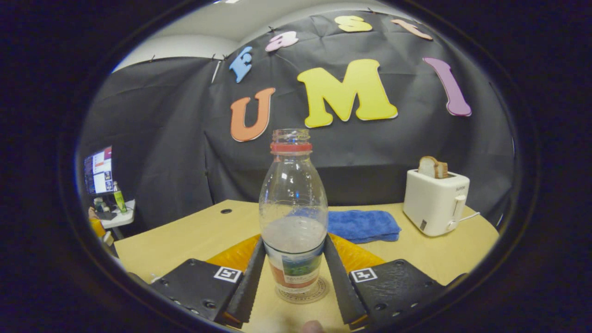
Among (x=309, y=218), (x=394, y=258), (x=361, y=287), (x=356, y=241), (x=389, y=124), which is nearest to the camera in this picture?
(x=361, y=287)

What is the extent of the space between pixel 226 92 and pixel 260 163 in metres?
0.660

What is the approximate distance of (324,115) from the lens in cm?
55.7

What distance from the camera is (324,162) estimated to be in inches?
23.90

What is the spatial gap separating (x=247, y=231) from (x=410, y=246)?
1.522ft

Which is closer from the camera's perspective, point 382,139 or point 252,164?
point 382,139

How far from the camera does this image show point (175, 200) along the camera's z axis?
0.756m

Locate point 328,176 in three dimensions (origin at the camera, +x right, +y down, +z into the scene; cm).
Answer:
(14.4, -2.1, 61.7)

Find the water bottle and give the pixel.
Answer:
(293,217)

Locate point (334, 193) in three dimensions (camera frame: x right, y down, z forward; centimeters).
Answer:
(17.3, 5.9, 62.8)

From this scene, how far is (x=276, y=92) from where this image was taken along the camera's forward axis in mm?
642

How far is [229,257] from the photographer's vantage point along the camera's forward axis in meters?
0.092

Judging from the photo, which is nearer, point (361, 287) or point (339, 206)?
point (361, 287)

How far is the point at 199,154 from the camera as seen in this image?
0.918 metres

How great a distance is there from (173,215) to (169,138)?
57.9cm

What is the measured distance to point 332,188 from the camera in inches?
24.62

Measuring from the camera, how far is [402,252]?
9.05 inches

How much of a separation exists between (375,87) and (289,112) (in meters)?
0.397
